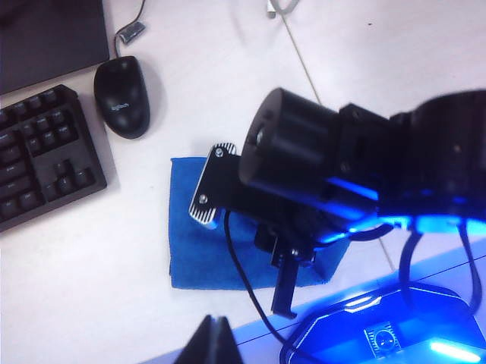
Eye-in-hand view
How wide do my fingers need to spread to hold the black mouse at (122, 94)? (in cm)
It measures about 6.0cm.
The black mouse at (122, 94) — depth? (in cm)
The black mouse at (122, 94) sits about 41.2cm away.
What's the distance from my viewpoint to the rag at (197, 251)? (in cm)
Roughly 38.6cm.
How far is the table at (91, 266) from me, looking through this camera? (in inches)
16.0in or so.
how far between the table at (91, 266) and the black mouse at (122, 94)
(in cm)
Estimated: 20.7cm.
